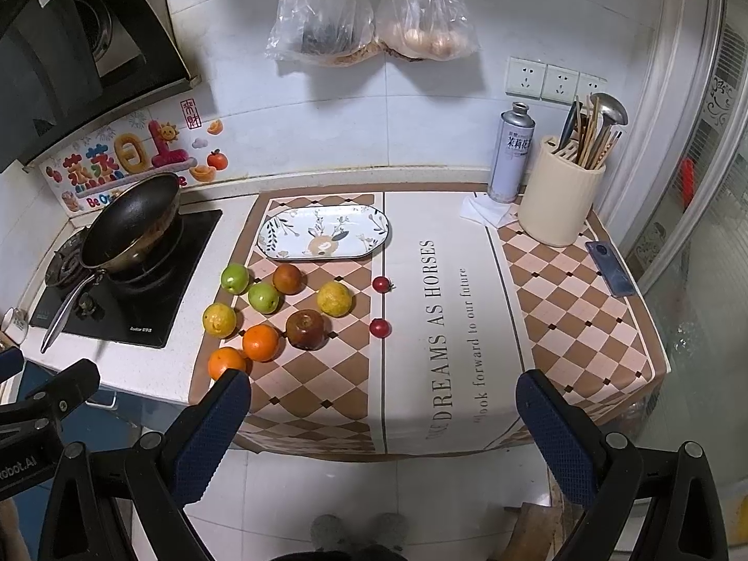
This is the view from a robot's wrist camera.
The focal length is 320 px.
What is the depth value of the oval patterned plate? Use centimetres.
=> 67.2cm
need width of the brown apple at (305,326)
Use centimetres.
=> 6.2cm
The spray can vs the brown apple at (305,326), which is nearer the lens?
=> the brown apple
